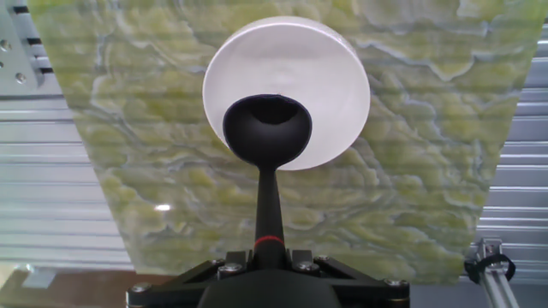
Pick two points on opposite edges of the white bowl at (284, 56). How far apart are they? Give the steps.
Real size ≈ 17.9 cm
Edge pixels: (214, 57), (363, 124)
Size in pixels = √((363 - 214)² + (124 - 57)²) = 163 px
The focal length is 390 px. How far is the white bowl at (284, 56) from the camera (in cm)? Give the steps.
Depth = focal length × real size / size in pixels = 390 × 17.9 / 163 = 42.8 cm
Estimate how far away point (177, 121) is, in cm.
54.9
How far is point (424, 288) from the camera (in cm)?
70.6
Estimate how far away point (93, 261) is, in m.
0.763
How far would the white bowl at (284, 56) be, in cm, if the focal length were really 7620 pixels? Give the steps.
Depth = focal length × real size / size in pixels = 7620 × 17.9 / 163 = 836.8 cm
